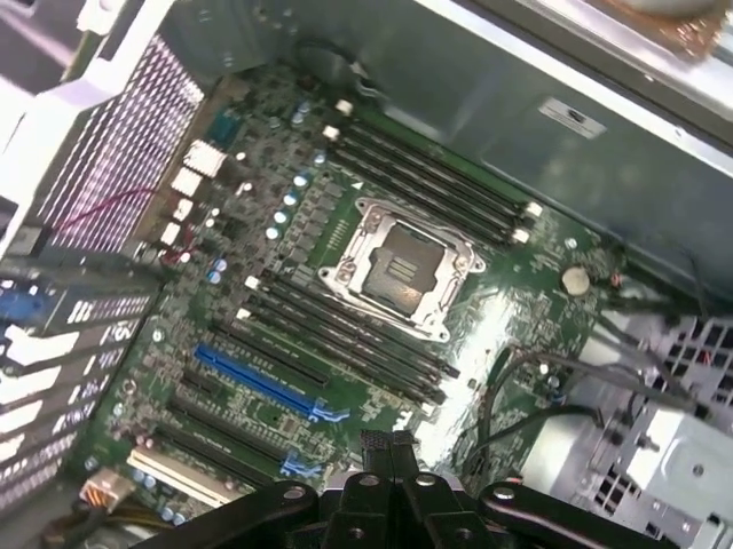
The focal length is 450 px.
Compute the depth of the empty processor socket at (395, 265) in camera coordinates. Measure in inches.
12.5

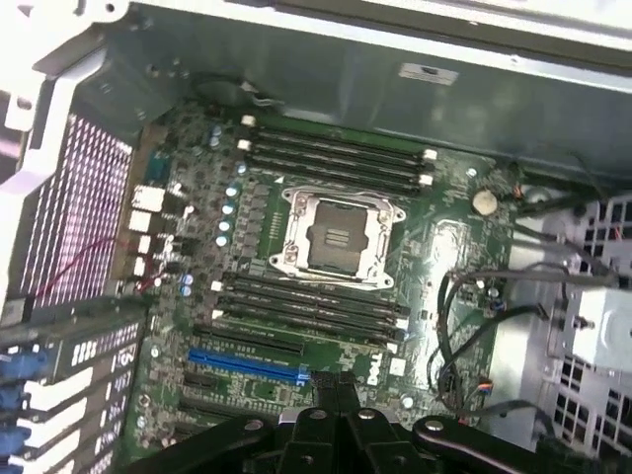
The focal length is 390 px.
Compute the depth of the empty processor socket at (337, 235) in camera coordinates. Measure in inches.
12.6

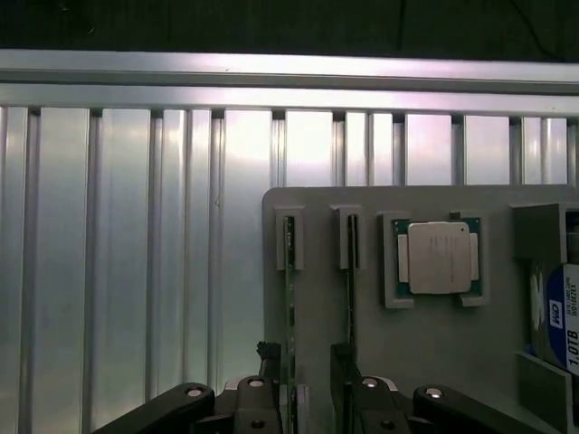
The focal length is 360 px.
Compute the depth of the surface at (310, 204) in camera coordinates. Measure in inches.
8.9

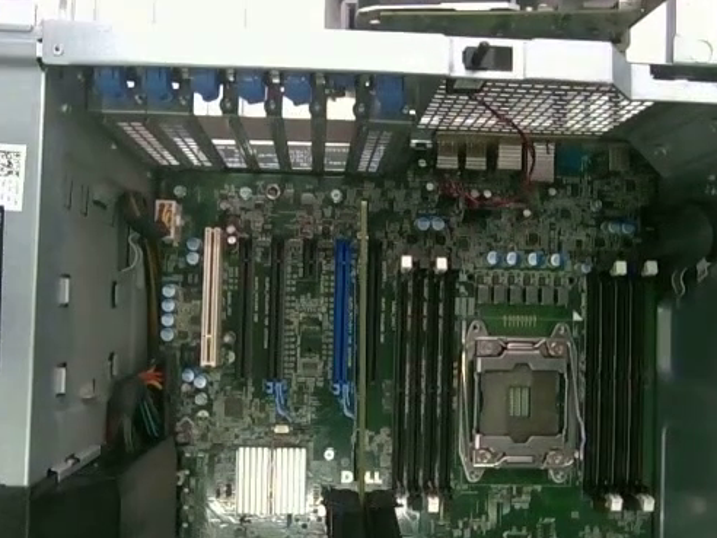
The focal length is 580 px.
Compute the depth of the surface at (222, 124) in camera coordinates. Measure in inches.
11.0

